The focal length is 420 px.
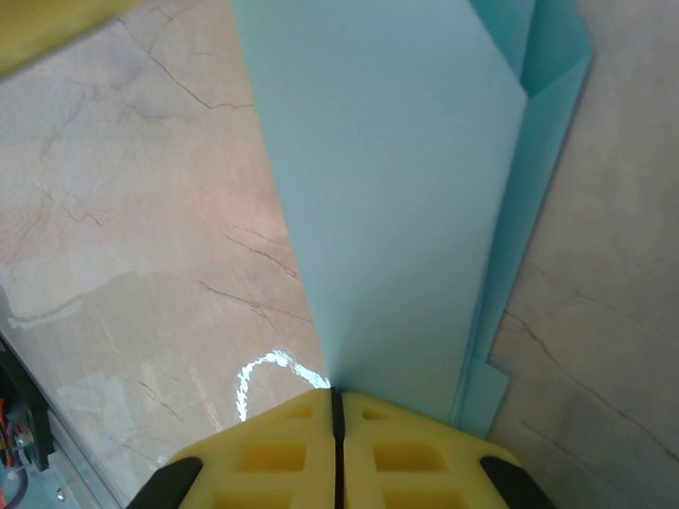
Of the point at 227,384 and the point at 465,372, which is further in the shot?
the point at 227,384

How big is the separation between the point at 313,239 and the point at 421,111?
3.4cm

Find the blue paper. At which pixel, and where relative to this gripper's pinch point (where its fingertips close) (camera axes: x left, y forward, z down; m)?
[393,191], offset (-0.009, -0.020, -0.046)

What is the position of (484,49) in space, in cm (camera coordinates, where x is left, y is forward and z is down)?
(-2.1, 5.8, -2.9)

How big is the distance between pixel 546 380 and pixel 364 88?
0.184ft

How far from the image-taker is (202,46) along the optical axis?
0.322 feet

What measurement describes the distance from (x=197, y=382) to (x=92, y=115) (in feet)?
0.325

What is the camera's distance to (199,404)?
141 mm

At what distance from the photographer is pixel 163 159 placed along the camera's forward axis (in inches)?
4.75

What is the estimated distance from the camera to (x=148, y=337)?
0.157 metres

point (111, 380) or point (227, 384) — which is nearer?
point (227, 384)

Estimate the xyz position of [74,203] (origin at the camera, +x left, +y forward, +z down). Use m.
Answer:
(0.109, 0.174, -0.022)

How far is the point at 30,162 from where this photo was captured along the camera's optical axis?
0.651 ft

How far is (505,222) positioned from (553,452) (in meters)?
0.038

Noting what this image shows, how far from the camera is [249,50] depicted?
88mm

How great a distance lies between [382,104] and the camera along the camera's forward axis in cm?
7.0

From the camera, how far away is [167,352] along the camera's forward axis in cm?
14.8

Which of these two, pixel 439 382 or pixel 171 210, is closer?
pixel 439 382
